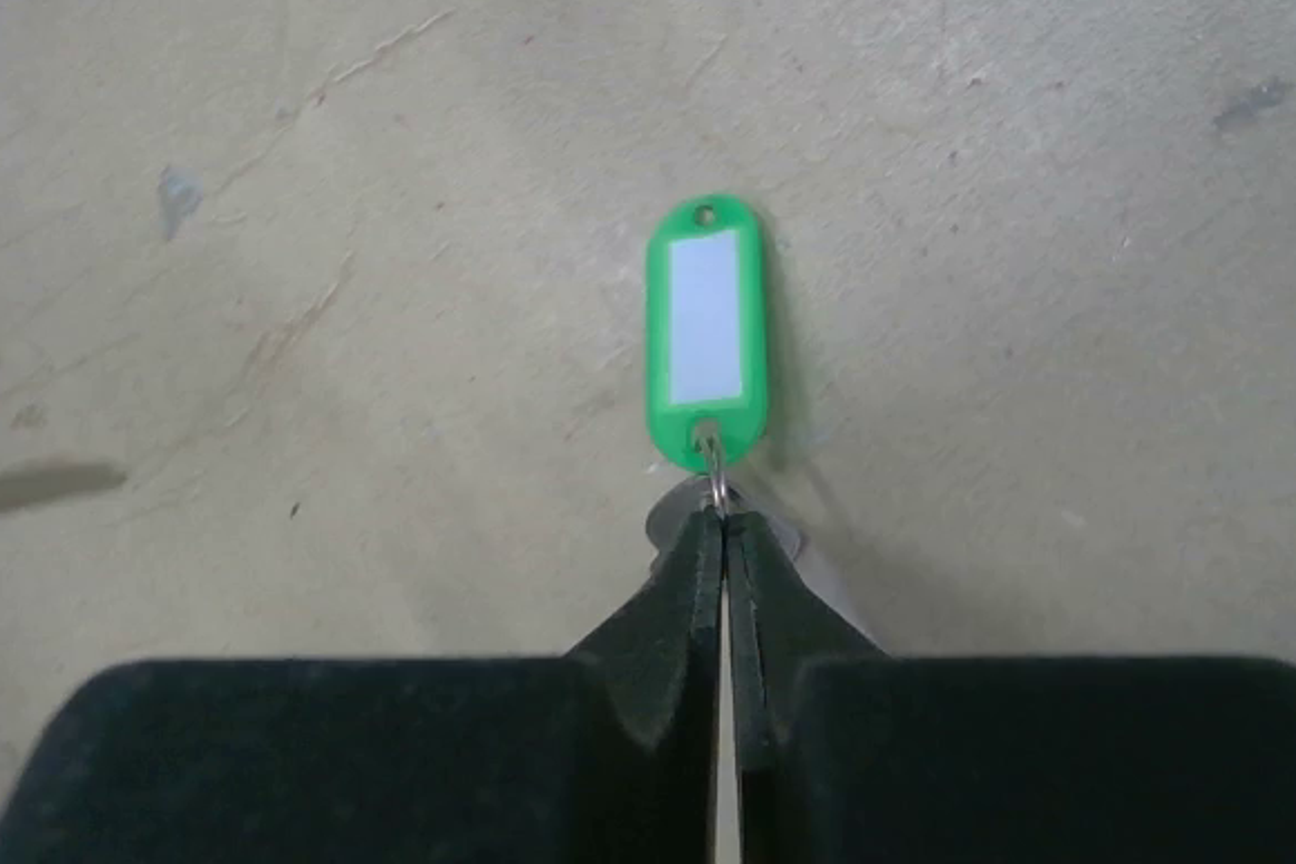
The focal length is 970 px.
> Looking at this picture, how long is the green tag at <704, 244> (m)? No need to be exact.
Approximately 0.04 meters
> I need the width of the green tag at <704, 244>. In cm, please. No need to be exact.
Approximately 2 centimeters
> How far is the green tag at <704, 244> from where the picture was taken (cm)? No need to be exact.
Approximately 16 centimeters
